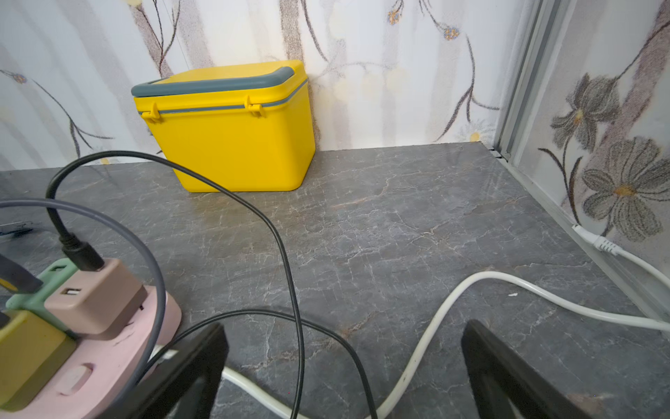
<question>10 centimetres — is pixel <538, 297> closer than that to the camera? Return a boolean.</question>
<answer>false</answer>
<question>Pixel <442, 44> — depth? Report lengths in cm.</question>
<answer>40 centimetres</answer>
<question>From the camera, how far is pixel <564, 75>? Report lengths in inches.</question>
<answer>14 inches</answer>
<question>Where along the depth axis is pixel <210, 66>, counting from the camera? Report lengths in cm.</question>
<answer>45 centimetres</answer>
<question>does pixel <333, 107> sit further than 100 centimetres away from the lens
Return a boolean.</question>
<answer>false</answer>
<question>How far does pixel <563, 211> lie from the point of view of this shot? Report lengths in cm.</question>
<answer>31 centimetres</answer>
